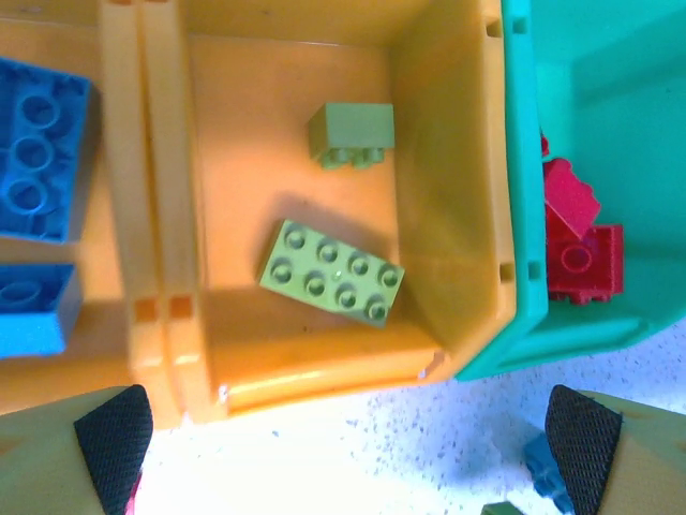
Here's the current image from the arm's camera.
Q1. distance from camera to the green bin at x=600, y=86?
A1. 23.8 centimeters from the camera.

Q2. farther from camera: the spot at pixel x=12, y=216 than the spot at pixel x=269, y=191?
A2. no

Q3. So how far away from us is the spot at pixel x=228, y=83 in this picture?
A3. About 19.3 centimeters from the camera.

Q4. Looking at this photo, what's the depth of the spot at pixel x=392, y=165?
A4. Roughly 21.9 centimeters from the viewpoint.

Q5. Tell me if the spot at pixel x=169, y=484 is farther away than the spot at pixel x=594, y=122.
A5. no

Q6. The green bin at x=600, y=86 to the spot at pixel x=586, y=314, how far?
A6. Somewhere around 13.2 centimeters.

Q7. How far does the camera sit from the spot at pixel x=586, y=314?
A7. 21.6 centimeters, roughly.

